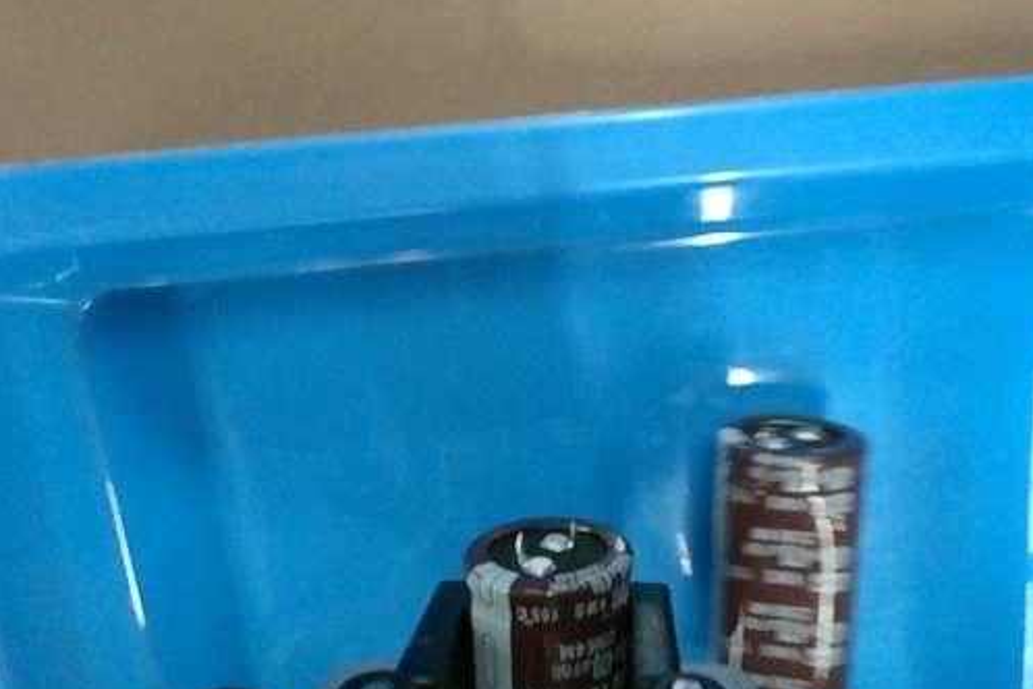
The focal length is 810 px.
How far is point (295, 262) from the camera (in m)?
0.17
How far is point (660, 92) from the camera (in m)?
0.17
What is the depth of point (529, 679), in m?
0.13
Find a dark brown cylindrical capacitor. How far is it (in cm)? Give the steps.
Location: (789, 472)
Opposite edges: (720, 562), (853, 569)
Size in pixels = √((853 − 720)² + (569 − 562)²) = 133 px
Real size ≈ 2.6 cm
Distance from the camera = focal length × real size ÷ size in pixels = 810 × 2.6 ÷ 133 = 15.8 cm
